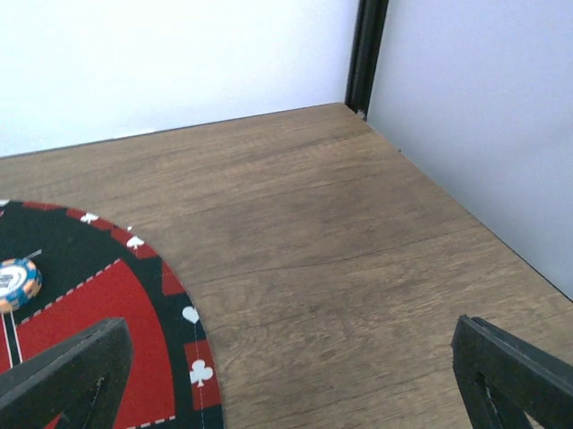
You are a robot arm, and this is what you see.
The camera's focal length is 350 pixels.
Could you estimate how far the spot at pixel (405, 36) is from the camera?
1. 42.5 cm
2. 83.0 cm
1

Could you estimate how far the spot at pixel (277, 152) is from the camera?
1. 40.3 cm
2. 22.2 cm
1

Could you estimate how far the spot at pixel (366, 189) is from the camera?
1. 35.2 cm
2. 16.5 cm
1

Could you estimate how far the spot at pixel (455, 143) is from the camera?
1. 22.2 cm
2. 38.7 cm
2

